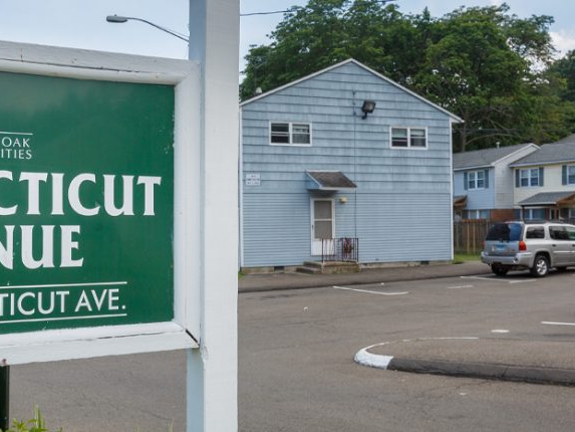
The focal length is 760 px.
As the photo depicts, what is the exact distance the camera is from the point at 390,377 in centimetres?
846

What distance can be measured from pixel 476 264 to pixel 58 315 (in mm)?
27239

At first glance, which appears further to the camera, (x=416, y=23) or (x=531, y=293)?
(x=416, y=23)

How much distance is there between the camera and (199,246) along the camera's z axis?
10.7 ft

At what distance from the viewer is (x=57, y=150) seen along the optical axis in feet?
10.0

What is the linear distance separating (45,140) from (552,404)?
5.50 metres

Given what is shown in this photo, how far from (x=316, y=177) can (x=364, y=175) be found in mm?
2448

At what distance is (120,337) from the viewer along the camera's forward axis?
313 centimetres

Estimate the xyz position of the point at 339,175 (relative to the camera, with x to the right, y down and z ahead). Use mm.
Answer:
(1888, -1472, 27473)

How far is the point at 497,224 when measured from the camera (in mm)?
25999

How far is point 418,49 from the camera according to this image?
214ft

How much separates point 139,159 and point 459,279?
22.1m

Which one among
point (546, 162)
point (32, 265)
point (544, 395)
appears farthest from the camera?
point (546, 162)

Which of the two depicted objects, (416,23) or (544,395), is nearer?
(544,395)

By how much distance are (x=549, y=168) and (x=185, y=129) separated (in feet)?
158

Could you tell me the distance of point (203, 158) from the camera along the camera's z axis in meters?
3.24

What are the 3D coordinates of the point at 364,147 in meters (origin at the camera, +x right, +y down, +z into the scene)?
(2.89, -2.57, 28.40)

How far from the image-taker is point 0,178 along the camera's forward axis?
2959 mm

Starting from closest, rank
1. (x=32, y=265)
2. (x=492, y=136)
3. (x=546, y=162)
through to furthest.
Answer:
1. (x=32, y=265)
2. (x=546, y=162)
3. (x=492, y=136)

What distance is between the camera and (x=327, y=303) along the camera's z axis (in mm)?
17549

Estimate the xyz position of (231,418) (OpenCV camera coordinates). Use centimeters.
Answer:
(-24, 87, 328)

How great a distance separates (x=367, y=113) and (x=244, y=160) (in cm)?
530

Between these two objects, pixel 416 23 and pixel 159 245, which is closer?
pixel 159 245
